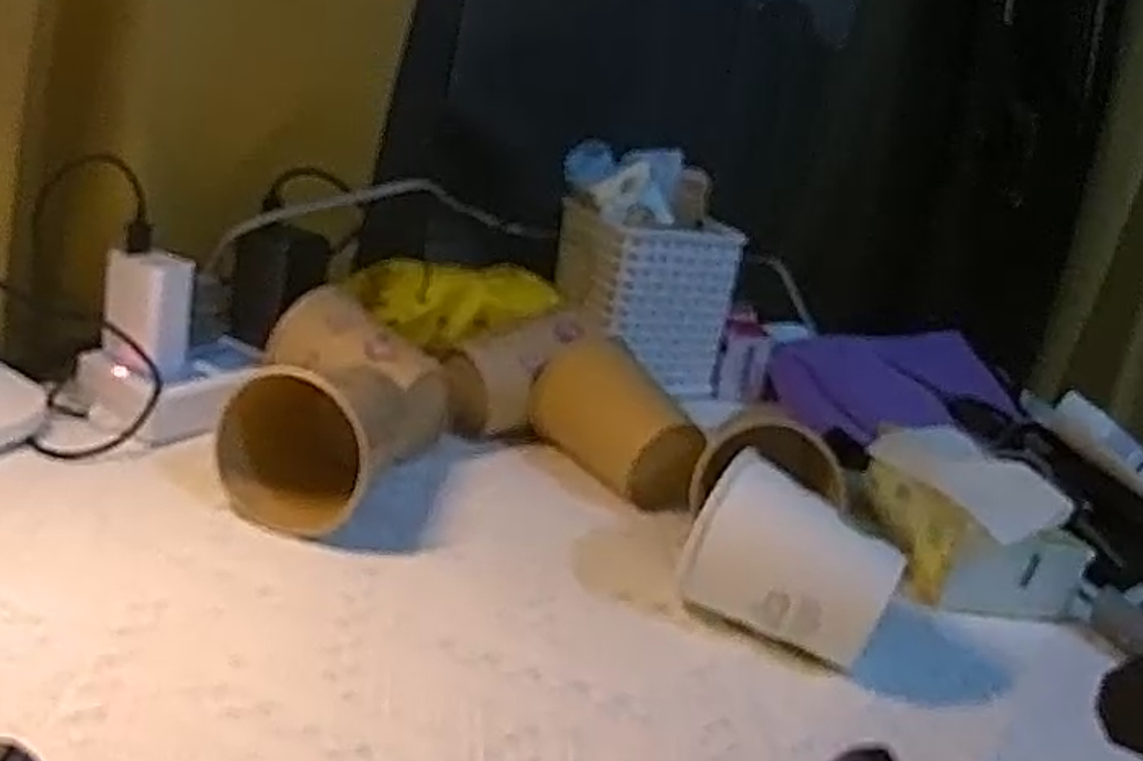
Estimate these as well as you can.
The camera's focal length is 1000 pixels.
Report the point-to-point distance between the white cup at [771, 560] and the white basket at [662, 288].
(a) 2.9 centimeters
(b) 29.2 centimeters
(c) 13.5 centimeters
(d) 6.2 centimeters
(b)
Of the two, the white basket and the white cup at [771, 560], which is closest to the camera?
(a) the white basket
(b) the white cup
(b)
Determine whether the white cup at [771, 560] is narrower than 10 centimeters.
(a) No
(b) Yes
(b)
